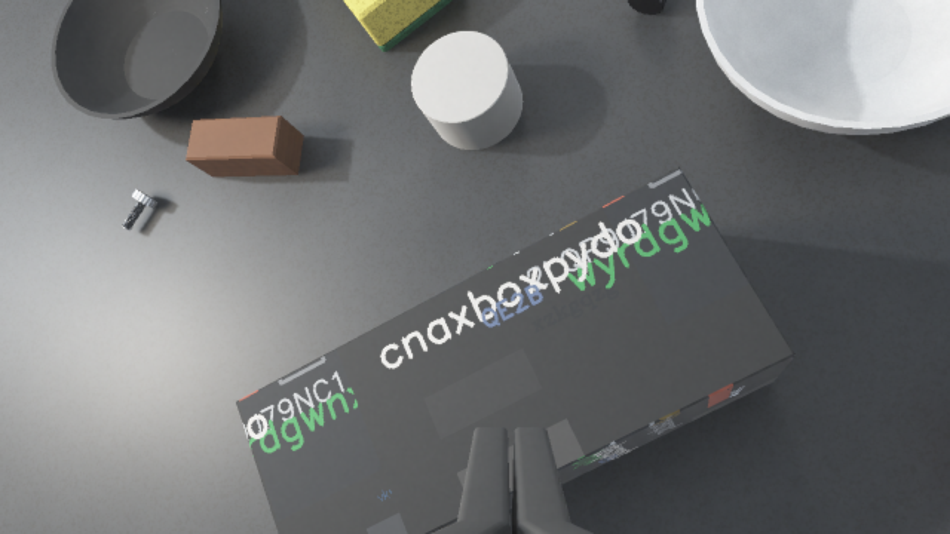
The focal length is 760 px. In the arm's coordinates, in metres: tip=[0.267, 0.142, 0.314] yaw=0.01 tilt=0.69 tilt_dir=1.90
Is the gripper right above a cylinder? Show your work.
Cylinder: pixel (468, 89)
Where the gripper would land if lowered straight down: (624, 479)
Error right in the picture ≈ -0.068 m
Error up in the picture ≈ 0.189 m
Picture right, in the arm's axes = (cos(yaw), sin(yaw)) = (cos(0.01), sin(0.01)) = (1.000, 0.010)
Picture up, in the arm's axes = (-sin(yaw), cos(yaw)) = (-0.010, 1.000)
Move = error right × picture right + error up × picture up = -0.068 × (1.000, 0.010) + 0.189 × (-0.010, 1.000) = (-0.070, 0.188) m
Target = tip + move = (0.267, 0.142) + (-0.070, 0.188) = (0.197, 0.330) m
Length of the move = √((-0.070)² + 0.188²) = 0.201 m
Lined up (within 0.02 m)? 0.201 ≥ 0.02, so no
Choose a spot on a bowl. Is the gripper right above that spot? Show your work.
Bowl: pixel (836, 60)
Where the gripper would land if lowered straight down: (624, 479)
Error right in the picture ≈ 0.108 m
Error up in the picture ≈ 0.198 m
Picture right, in the arm's axes = (cos(yaw), sin(yaw)) = (cos(0.01), sin(0.01)) = (1.000, 0.010)
Picture up, in the arm's axes = (-sin(yaw), cos(yaw)) = (-0.010, 1.000)
Move = error right × picture right + error up × picture up = 0.108 × (1.000, 0.010) + 0.198 × (-0.010, 1.000) = (0.106, 0.199) m
Target = tip + move = (0.267, 0.142) + (0.106, 0.199) = (0.373, 0.341) m
Length of the move = √(0.106² + 0.199²) = 0.225 m
Lined up (within 0.02 m)? 0.225 ≥ 0.02, so no
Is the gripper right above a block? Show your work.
Block: pixel (245, 147)
Where the gripper would land if lowered straight down: (624, 479)
Error right in the picture ≈ -0.197 m
Error up in the picture ≈ 0.174 m
Picture right, in the arm's axes = (cos(yaw), sin(yaw)) = (cos(0.01), sin(0.01)) = (1.000, 0.010)
Picture up, in the arm's axes = (-sin(yaw), cos(yaw)) = (-0.010, 1.000)
Move = error right × picture right + error up × picture up = -0.197 × (1.000, 0.010) + 0.174 × (-0.010, 1.000) = (-0.199, 0.172) m
Target = tip + move = (0.267, 0.142) + (-0.199, 0.172) = (0.068, 0.314) m
Length of the move = √((-0.199)² + 0.172²) = 0.263 m
Lined up (within 0.02 m)? 0.263 ≥ 0.02, so no
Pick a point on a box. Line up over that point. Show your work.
Box: pixel (520, 356)
Where the gripper would land if lowered straight down: (624, 479)
Error right in the picture ≈ -0.031 m
Error up in the picture ≈ 0.045 m
Picture right, in the arm's axes = (cos(yaw), sin(yaw)) = (cos(0.01), sin(0.01)) = (1.000, 0.010)
Picture up, in the arm's axes = (-sin(yaw), cos(yaw)) = (-0.010, 1.000)
Move = error right × picture right + error up × picture up = -0.031 × (1.000, 0.010) + 0.045 × (-0.010, 1.000) = (-0.031, 0.045) m
Target = tip + move = (0.267, 0.142) + (-0.031, 0.045) = (0.236, 0.187) m
Length of the move = √((-0.031)² + 0.045²) = 0.055 m
Lined up to begin with (within 0.02 m)? 0.055 ≥ 0.02, so no
